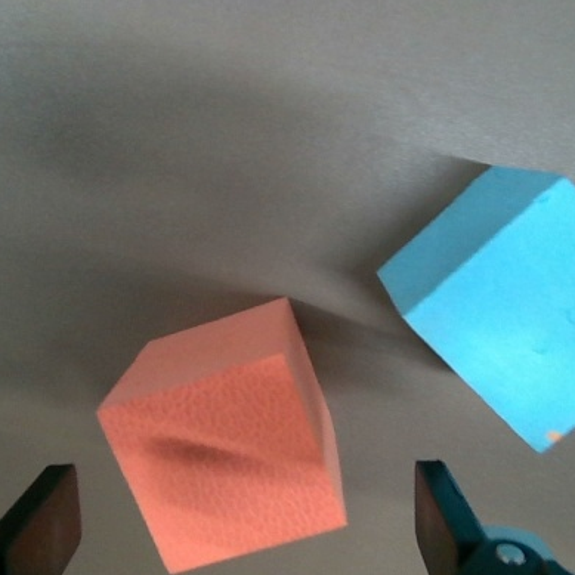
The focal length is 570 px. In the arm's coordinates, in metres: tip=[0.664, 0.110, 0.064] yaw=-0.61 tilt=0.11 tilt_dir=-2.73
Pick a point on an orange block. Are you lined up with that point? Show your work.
Orange block: pixel (225, 447)
Going straight down, the gripper lands at: (249, 458)
Offset right in the image ≈ -0.008 m
Offset up in the image ≈ 0.004 m
Image right, in the arm's axes = (cos(yaw), sin(yaw)) = (cos(-0.61), sin(-0.61)) = (0.820, -0.573)
Image up, in the arm's axes = (-sin(yaw), cos(yaw)) = (0.573, 0.820)
Move = offset right × image right + offset up × image up = -0.008 × (0.820, -0.573) + 0.004 × (0.573, 0.820) = (-0.004, 0.008) m
Target = tip + move = (0.664, 0.110) + (-0.004, 0.008) = (0.660, 0.118) m
Distance to move = √((-0.004)² + 0.008²) = 0.009 m
Lined up (within 0.02 m)? 0.009 < 0.02, so yes
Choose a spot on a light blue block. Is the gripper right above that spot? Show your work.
Light blue block: pixel (538, 320)
Going straight down, the gripper lands at: (249, 458)
Offset right in the image ≈ 0.083 m
Offset up in the image ≈ 0.042 m
Image right, in the arm's axes = (cos(yaw), sin(yaw)) = (cos(-0.61), sin(-0.61)) = (0.820, -0.573)
Image up, in the arm's axes = (-sin(yaw), cos(yaw)) = (0.573, 0.820)
Move = offset right × image right + offset up × image up = 0.083 × (0.820, -0.573) + 0.042 × (0.573, 0.820) = (0.092, -0.013) m
Target = tip + move = (0.664, 0.110) + (0.092, -0.013) = (0.756, 0.097) m
Distance to move = √(0.092² + (-0.013)²) = 0.093 m
Lined up (within 0.02 m)? 0.093 ≥ 0.02, so no
